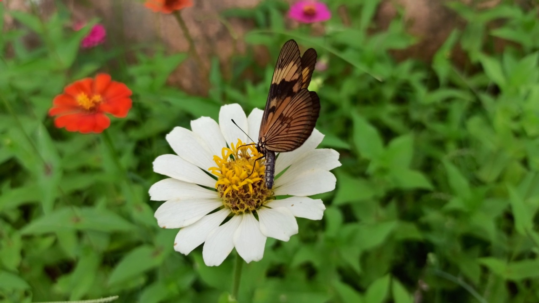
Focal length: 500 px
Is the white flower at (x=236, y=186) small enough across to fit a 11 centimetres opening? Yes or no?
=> yes
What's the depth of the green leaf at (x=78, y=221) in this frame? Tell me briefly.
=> Approximately 19.3 centimetres.
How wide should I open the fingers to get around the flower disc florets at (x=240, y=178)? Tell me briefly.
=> Probably around 1.5 centimetres.
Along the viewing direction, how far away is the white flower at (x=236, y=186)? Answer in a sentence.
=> I'd estimate 15.1 centimetres.
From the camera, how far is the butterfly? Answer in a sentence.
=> The camera is 14.5 centimetres from the butterfly.
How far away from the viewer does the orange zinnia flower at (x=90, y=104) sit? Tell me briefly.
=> Depth: 20.1 centimetres.
